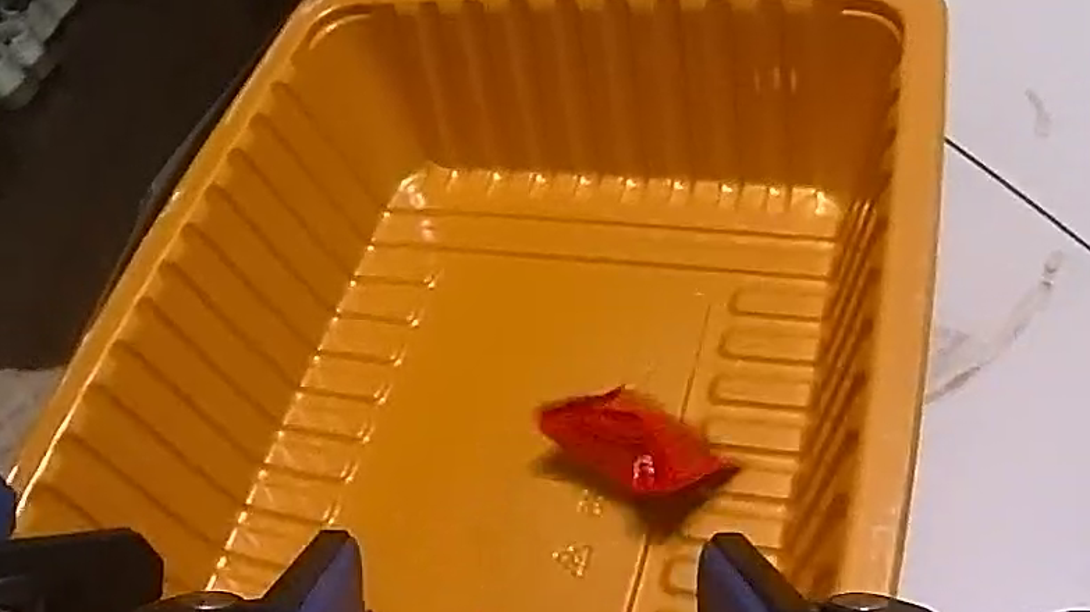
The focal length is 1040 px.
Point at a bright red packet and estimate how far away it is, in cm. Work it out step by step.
Position in the image: (643, 451)
Endpoints: (608, 484), (659, 406)
Size in pixels = sqrt((659 - 608)**2 + (484 - 406)**2) = 93 px
Actual size ~ 2.4 cm
Distance from the camera = focal length * actual size / size in pixels = 1040 * 2.4 / 93 = 26.8 cm
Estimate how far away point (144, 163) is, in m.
1.769
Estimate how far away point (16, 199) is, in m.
1.830
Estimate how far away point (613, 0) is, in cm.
31.5
